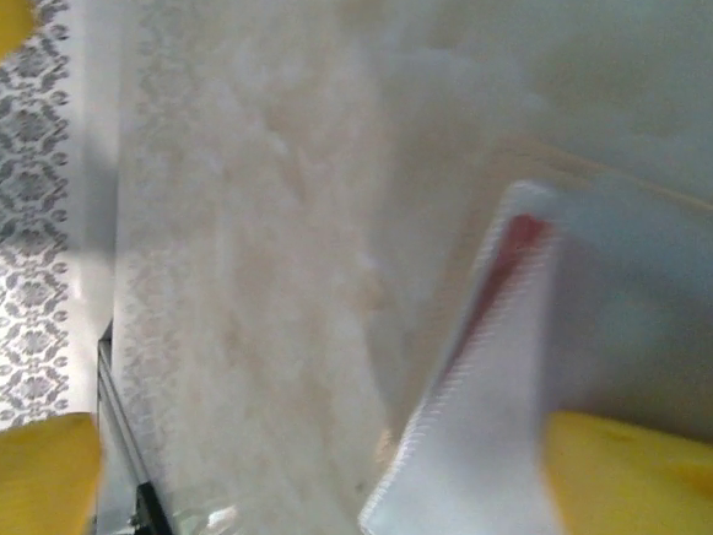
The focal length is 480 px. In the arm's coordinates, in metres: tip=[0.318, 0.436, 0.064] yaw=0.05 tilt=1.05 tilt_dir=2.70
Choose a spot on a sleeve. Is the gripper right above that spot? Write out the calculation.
Sleeve: pixel (504, 447)
Going straight down, the gripper lands at: (487, 391)
Offset right in the picture ≈ 0.004 m
Offset up in the picture ≈ -0.013 m
Picture right, in the arm's axes = (cos(yaw), sin(yaw)) = (cos(0.05), sin(0.05)) = (0.999, 0.050)
Picture up, in the arm's axes = (-sin(yaw), cos(yaw)) = (-0.050, 0.999)
Move = offset right · picture right + offset up · picture up = 0.004 · (0.999, 0.050) + (-0.013) · (-0.050, 0.999) = (0.005, -0.013) m
Goal = tip + move = (0.318, 0.436) + (0.005, -0.013) = (0.323, 0.423) m
Length of the move = √(0.005² + (-0.013)²) = 0.014 m
Lined up (within 0.02 m)? 0.014 < 0.02, so yes
